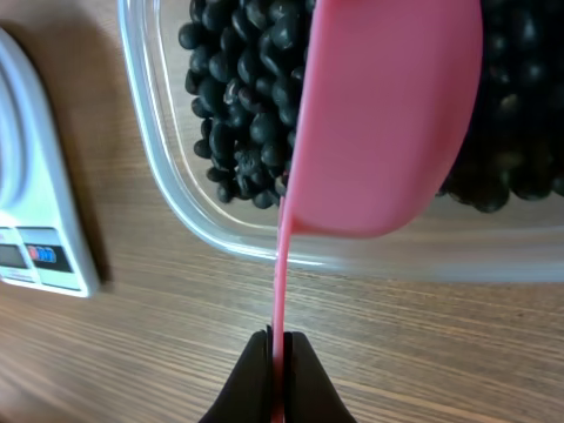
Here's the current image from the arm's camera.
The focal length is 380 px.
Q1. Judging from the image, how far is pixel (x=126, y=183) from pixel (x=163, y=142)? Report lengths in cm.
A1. 14.5 cm

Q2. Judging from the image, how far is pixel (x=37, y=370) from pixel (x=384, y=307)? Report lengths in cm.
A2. 43.7 cm

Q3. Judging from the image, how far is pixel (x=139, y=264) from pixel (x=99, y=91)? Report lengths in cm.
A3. 12.3 cm

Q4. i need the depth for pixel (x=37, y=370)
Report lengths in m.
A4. 0.434 m

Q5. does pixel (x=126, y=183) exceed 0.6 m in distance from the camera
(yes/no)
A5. no

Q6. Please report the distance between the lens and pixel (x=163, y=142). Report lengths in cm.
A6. 13.3 cm

